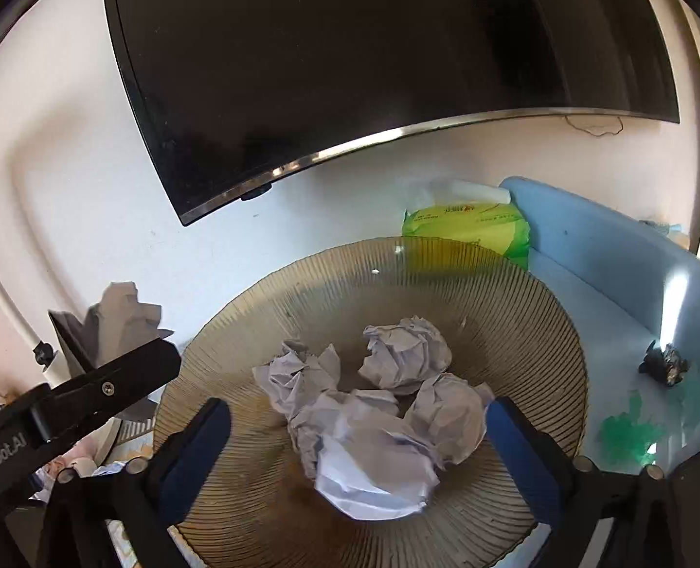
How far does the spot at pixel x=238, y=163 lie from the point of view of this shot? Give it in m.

0.200 meters

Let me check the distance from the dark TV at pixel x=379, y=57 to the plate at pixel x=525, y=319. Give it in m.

0.218 meters

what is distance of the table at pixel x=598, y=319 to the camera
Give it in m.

0.191 meters

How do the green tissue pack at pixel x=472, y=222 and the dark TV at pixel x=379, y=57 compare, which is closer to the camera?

the dark TV

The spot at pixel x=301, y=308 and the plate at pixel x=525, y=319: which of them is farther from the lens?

the spot at pixel x=301, y=308

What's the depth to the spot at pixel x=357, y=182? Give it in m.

0.330 meters

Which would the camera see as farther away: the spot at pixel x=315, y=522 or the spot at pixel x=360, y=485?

the spot at pixel x=315, y=522

